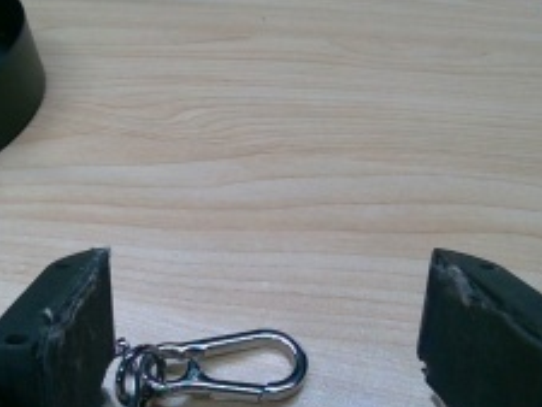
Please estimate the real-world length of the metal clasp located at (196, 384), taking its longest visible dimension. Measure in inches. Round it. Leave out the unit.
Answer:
2
